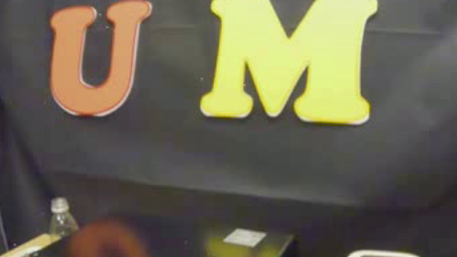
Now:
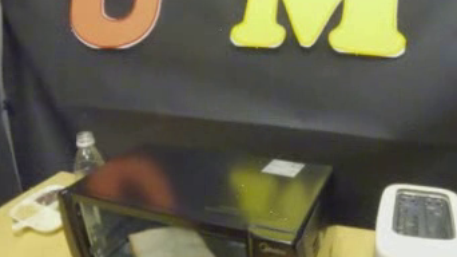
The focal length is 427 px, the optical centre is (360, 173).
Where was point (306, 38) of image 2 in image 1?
[273, 106]
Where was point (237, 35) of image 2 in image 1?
[207, 104]
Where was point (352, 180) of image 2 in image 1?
[318, 247]
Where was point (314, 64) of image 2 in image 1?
[282, 133]
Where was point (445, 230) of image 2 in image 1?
out of view
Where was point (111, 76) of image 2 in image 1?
[90, 143]
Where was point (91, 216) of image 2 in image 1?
out of view
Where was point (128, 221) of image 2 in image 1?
out of view
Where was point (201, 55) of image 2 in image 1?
[173, 124]
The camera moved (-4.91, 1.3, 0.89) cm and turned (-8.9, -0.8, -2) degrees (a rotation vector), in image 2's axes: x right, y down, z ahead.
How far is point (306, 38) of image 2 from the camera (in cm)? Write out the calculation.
In image 1: (273, 106)
Lens distortion: too large to triangulate
Depth by eye ≈ 77.0 cm
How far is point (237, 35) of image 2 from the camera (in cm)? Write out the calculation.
In image 1: (207, 104)
Lens distortion: too large to triangulate
Depth by eye ≈ 78.7 cm
